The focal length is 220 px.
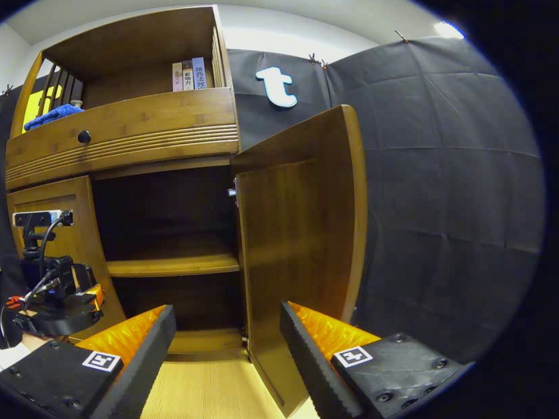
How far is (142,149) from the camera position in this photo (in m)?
0.306

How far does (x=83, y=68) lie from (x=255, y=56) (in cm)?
91.3

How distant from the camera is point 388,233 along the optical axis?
3.095ft

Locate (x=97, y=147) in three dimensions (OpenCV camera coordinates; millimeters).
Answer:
(-319, -135, 273)

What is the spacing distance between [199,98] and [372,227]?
3.187 feet

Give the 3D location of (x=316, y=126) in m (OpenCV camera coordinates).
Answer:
(0.027, -0.060, 0.131)

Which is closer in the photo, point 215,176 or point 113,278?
point 113,278

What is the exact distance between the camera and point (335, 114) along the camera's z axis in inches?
4.42

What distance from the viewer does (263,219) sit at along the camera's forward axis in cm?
26.7

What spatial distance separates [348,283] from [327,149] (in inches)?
3.73

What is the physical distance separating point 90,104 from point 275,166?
2.918 ft

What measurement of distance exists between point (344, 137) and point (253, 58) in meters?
1.246

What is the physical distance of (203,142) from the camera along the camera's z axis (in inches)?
13.38

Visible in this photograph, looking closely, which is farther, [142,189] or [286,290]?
[142,189]

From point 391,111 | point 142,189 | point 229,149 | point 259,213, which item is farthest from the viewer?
point 391,111

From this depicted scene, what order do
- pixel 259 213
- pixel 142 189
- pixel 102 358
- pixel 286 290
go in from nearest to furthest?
pixel 102 358, pixel 286 290, pixel 259 213, pixel 142 189

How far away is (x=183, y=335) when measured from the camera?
48.6 cm

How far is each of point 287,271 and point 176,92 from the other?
15.37 inches

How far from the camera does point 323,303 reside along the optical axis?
0.503ft

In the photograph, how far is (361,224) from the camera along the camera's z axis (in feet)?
0.396

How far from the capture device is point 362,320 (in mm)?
1020

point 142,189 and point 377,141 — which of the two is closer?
point 142,189

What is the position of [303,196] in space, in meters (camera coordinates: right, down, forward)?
(0.019, -0.011, 0.169)
